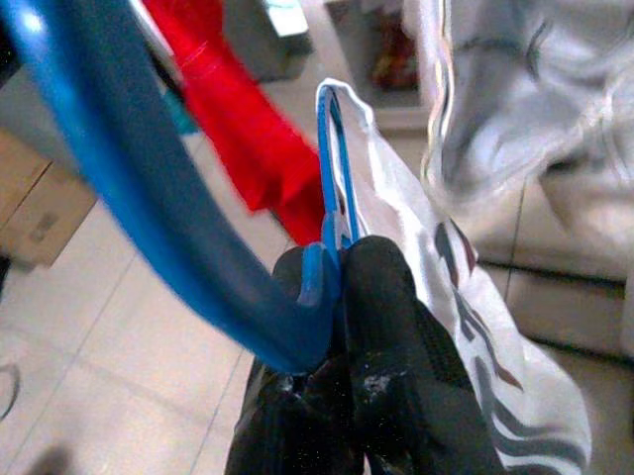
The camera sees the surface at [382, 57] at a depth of 100 cm.
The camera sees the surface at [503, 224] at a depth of 89 cm.
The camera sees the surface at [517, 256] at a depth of 80 cm.
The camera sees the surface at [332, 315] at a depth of 7 cm.
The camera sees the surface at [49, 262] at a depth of 113 cm.
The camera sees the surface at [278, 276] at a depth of 7 cm.
